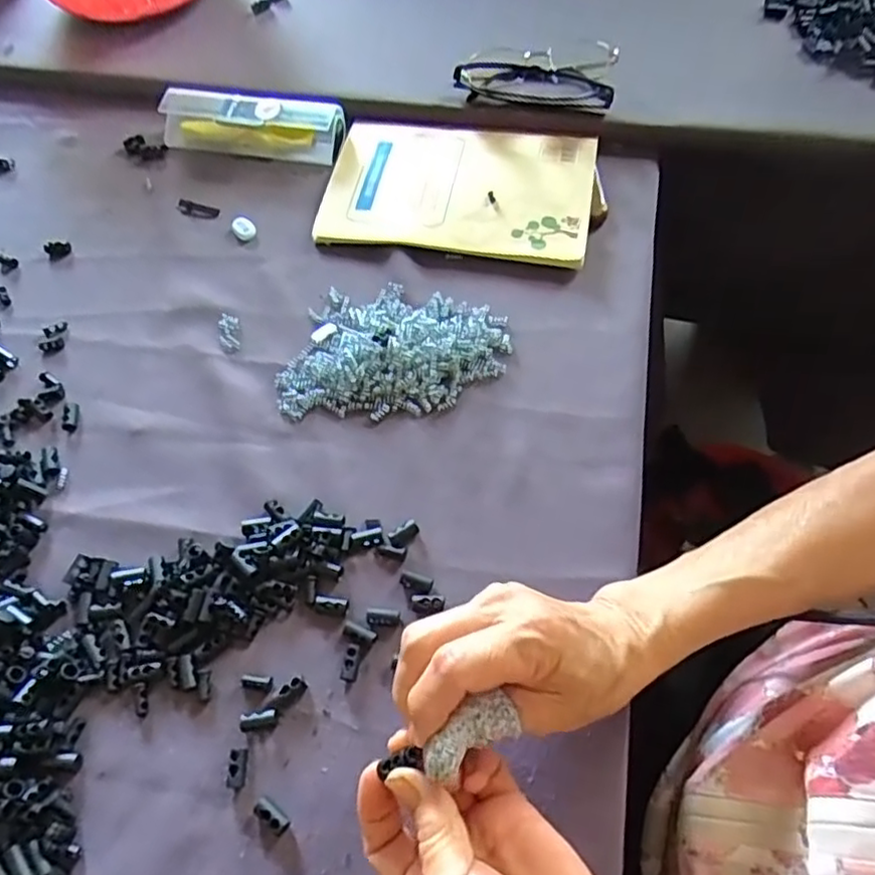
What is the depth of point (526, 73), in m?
0.537
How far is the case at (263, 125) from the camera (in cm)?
56.4
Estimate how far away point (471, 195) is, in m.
0.513
